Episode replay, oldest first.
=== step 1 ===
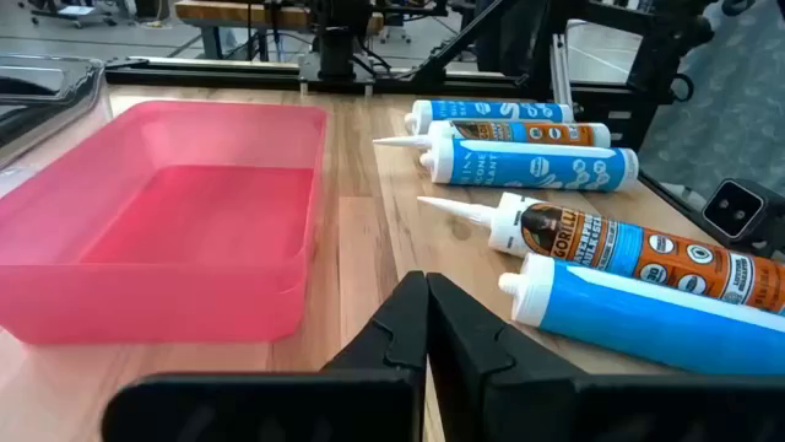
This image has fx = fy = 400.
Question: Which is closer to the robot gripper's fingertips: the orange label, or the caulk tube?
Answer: The caulk tube

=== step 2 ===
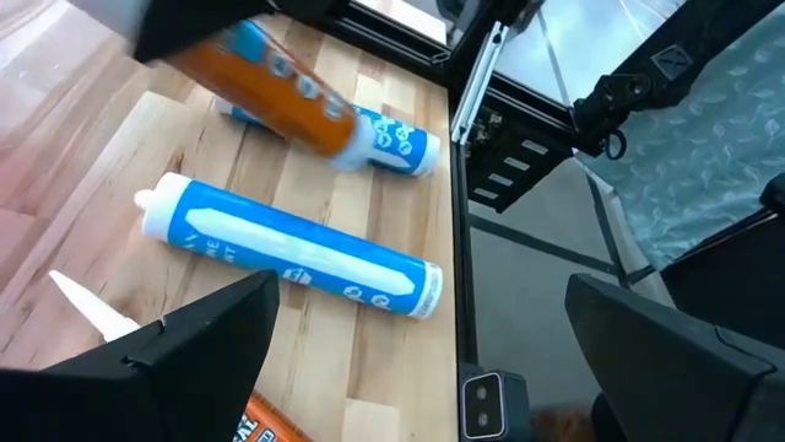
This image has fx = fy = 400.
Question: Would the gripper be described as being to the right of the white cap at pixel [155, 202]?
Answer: Yep

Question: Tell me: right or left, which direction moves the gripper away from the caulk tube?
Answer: Right

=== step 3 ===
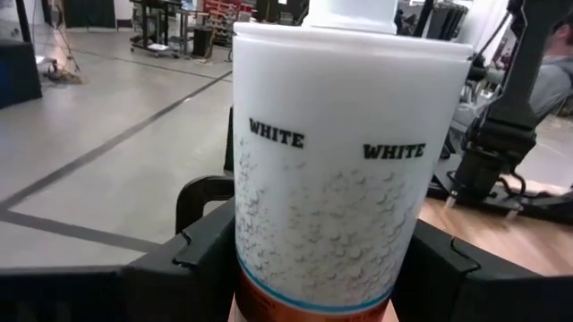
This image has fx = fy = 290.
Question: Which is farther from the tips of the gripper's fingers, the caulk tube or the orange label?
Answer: The caulk tube

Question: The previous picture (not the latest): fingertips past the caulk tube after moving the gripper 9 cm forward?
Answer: Nope

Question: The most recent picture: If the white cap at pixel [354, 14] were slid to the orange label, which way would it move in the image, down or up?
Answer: Down

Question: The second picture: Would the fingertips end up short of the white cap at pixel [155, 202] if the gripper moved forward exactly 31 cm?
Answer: Nope

